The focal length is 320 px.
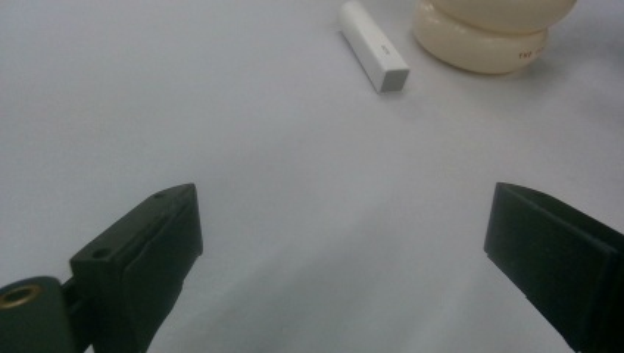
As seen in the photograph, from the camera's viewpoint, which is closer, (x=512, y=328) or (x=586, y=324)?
(x=586, y=324)

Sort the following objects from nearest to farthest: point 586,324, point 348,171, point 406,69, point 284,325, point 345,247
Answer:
1. point 586,324
2. point 284,325
3. point 345,247
4. point 348,171
5. point 406,69

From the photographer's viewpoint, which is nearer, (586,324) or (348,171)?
(586,324)

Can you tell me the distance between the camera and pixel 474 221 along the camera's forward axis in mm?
159

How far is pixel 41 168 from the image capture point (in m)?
0.156

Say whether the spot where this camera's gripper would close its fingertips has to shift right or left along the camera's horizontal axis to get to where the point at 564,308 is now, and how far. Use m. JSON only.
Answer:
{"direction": "right", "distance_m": 0.044}

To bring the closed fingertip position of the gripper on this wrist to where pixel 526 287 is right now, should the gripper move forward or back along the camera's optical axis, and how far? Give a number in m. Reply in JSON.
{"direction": "back", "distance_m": 0.036}

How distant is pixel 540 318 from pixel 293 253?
0.347 ft

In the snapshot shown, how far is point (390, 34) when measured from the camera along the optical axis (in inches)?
10.69

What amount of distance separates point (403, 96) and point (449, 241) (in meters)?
0.110

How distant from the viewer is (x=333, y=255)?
0.141 meters

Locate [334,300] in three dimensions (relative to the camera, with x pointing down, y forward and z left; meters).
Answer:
(0.050, 0.129, -0.009)

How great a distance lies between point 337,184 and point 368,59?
4.12 inches

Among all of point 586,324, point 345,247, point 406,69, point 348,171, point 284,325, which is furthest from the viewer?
point 406,69

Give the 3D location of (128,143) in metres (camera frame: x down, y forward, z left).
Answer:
(-0.018, 0.171, 0.099)

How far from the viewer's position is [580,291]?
64mm

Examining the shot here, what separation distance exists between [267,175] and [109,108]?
105 millimetres

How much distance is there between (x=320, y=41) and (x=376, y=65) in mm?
64

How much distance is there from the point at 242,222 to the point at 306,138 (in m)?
0.064

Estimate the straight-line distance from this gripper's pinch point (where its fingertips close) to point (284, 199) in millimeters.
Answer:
49

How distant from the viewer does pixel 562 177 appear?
183mm

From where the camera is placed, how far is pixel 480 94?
0.746ft

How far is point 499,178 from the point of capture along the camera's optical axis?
0.178 m

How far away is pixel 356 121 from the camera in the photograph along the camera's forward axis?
19.7 cm

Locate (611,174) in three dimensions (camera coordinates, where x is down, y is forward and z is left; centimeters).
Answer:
(-0.1, 18.8, -17.7)

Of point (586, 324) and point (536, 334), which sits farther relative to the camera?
point (536, 334)

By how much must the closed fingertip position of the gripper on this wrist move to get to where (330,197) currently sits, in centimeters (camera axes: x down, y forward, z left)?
(0.3, 4.6, 0.1)
